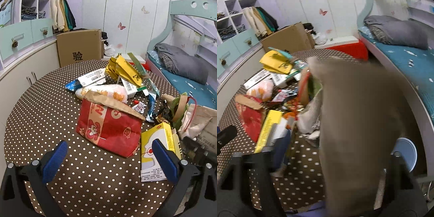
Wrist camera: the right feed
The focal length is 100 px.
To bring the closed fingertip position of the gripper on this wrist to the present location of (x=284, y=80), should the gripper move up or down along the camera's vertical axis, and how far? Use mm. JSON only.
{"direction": "up", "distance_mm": 98}

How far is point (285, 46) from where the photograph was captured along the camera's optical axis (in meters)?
0.88

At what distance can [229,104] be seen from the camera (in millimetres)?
315

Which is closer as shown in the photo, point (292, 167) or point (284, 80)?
point (292, 167)

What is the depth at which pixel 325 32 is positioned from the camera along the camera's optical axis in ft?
4.35

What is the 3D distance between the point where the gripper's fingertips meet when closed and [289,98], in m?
0.09

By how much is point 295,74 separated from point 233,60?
89.6 centimetres

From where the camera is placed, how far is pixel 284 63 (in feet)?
0.75

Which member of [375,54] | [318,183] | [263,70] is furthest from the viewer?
[375,54]

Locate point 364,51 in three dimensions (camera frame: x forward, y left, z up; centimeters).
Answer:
(124.7, -58.6, 81.3)

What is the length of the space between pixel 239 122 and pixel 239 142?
0.07 m

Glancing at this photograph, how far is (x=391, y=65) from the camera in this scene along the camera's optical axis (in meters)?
0.72

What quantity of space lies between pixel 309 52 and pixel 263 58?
0.681 feet

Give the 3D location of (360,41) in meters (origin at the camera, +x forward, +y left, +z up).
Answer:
(1.221, -0.538, 0.970)

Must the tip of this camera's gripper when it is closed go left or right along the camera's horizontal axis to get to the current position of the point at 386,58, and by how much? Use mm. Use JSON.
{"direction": "right", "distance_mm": 606}

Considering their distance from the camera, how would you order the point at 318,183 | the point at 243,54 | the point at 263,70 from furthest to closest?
the point at 243,54 > the point at 263,70 > the point at 318,183

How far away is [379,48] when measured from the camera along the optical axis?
86.9cm

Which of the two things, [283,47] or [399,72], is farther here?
[283,47]

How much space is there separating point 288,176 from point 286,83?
0.21 metres

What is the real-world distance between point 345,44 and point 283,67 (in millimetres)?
1339

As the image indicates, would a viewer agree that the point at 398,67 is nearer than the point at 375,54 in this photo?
Yes

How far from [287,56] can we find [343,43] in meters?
1.33

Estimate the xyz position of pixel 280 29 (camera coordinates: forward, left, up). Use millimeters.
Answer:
(1141, 689, 1248)

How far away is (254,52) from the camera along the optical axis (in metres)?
0.74

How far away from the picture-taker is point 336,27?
125.8cm

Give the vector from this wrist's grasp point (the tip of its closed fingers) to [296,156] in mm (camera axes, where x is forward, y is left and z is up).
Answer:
(5, 32, -43)

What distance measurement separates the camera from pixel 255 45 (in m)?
0.83
